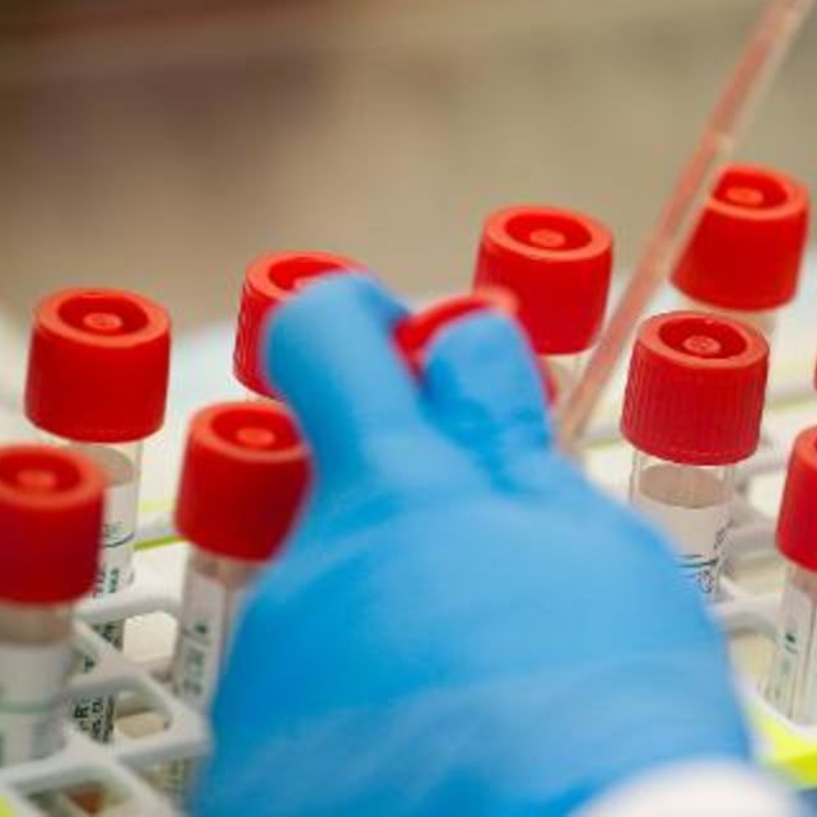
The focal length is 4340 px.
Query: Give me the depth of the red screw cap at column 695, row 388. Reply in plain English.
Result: The camera sees the red screw cap at column 695, row 388 at a depth of 53.4 cm.
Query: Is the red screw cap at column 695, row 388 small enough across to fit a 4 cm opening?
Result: Yes.
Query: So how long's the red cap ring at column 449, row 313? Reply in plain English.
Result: Taking its longest dimension, the red cap ring at column 449, row 313 measures about 1.6 cm.
